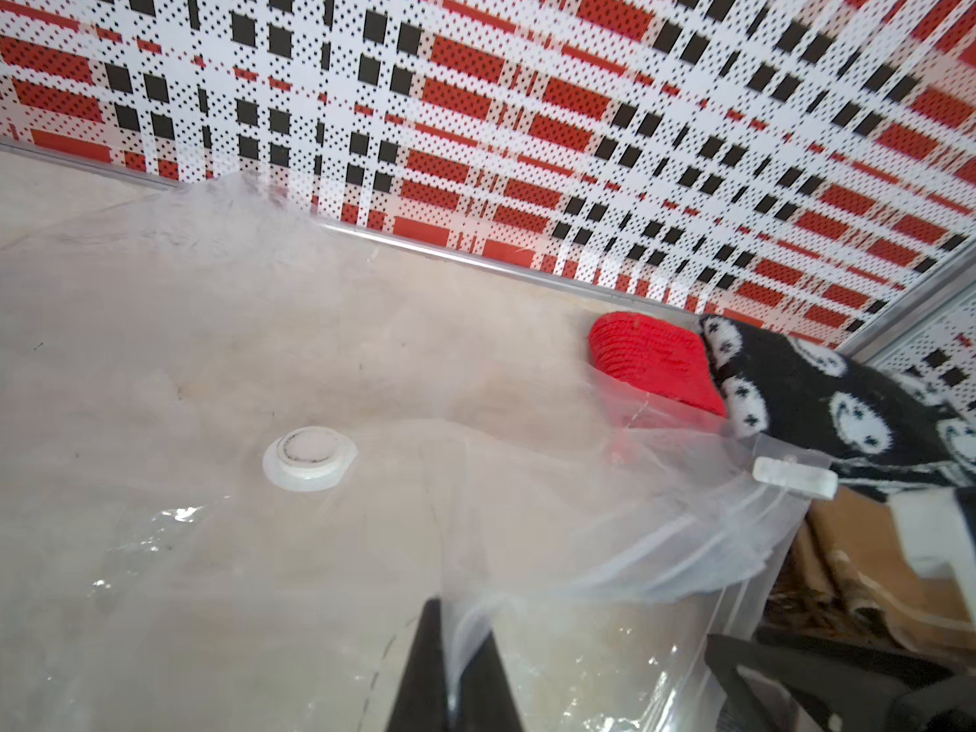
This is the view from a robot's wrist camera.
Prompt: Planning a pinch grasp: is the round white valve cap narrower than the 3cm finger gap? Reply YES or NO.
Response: NO.

